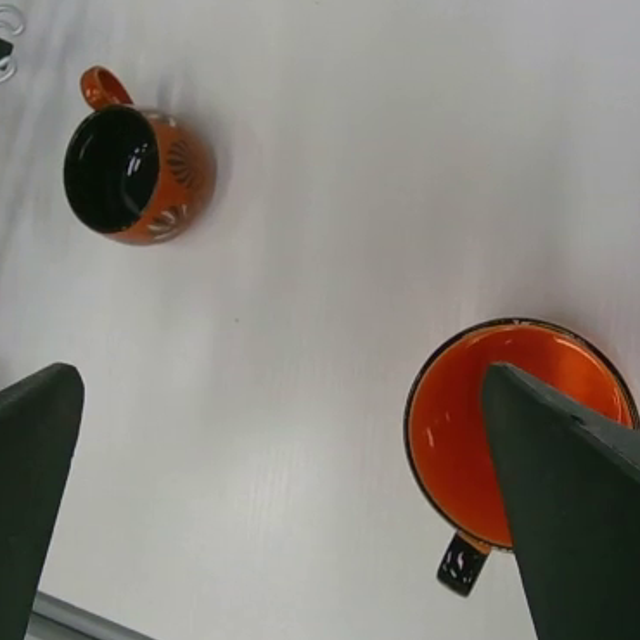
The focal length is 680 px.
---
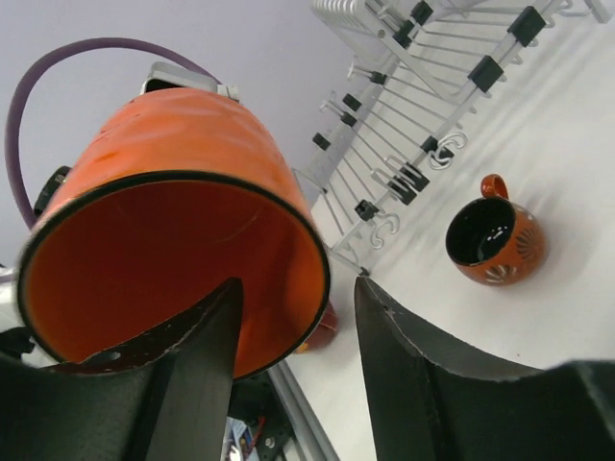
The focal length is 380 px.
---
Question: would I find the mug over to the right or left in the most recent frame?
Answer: Right

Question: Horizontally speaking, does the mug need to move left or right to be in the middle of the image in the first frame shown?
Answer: Right

